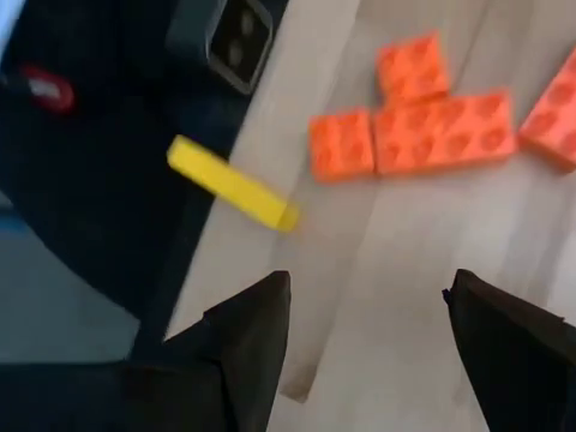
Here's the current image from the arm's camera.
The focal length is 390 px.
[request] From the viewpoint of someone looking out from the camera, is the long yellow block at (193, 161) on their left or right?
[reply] left
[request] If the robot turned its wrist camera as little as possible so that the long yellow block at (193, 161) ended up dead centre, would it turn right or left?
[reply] left
